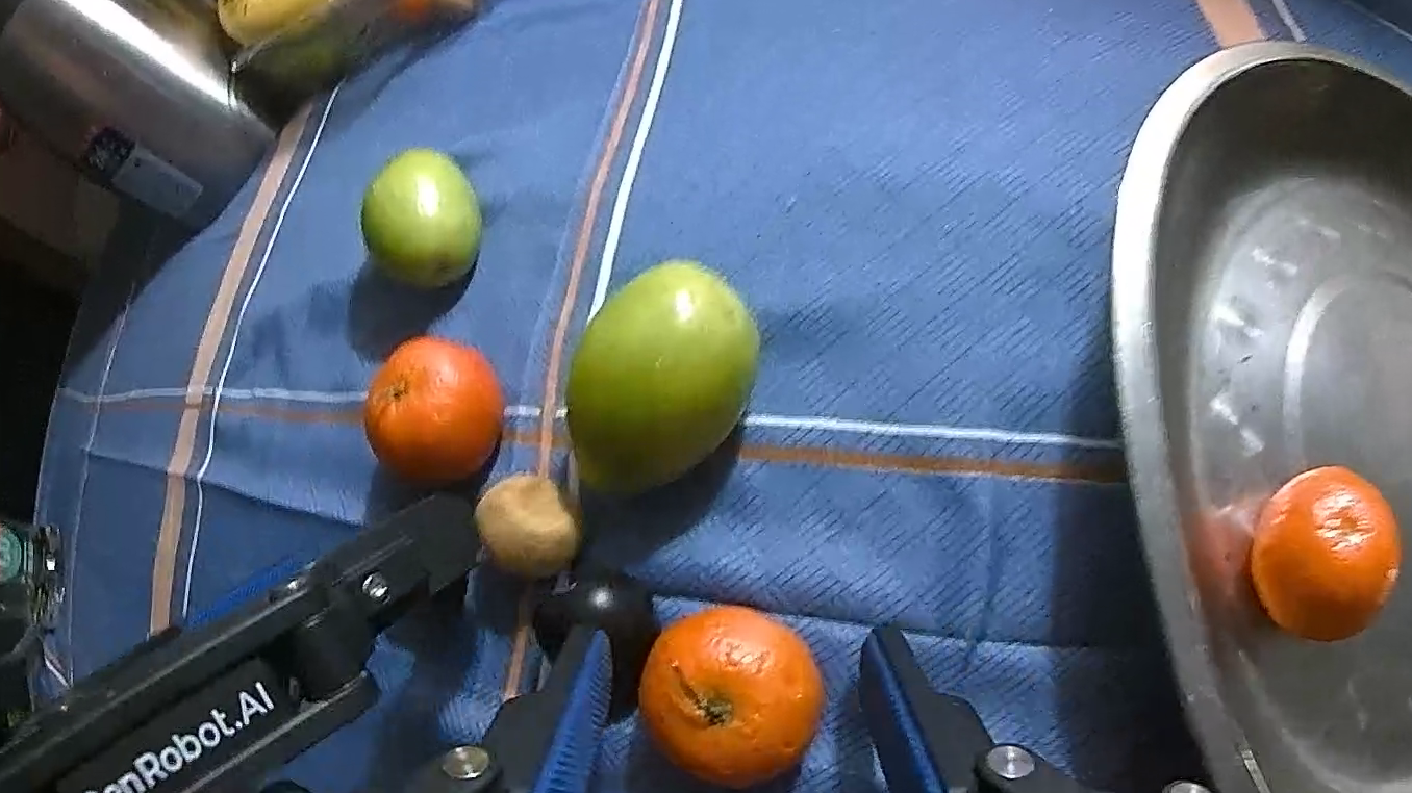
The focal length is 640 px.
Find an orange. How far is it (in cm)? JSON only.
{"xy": [729, 685], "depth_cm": 11.2}
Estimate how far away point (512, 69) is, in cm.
20.2
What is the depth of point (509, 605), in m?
0.156
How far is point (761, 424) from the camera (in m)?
0.146
